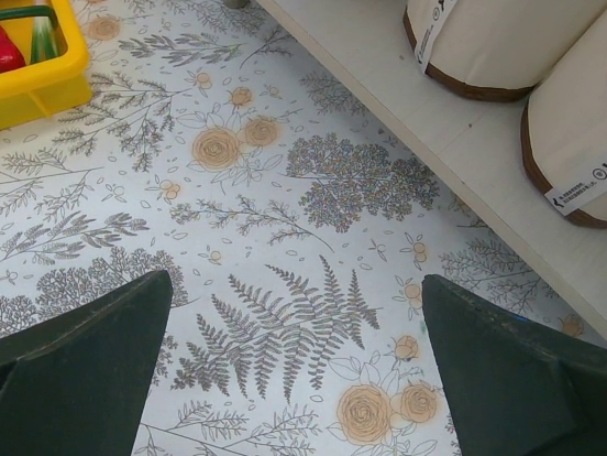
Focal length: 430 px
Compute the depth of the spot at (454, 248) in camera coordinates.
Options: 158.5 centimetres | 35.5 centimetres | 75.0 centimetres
35.5 centimetres

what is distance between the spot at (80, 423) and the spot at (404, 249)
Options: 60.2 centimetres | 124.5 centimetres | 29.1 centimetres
29.1 centimetres

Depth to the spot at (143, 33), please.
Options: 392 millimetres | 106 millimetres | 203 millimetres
392 millimetres

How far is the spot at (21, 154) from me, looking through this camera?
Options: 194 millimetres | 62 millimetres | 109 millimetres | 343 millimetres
343 millimetres

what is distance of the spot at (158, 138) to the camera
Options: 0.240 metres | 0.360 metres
0.360 metres

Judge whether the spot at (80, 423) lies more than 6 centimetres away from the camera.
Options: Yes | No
Yes

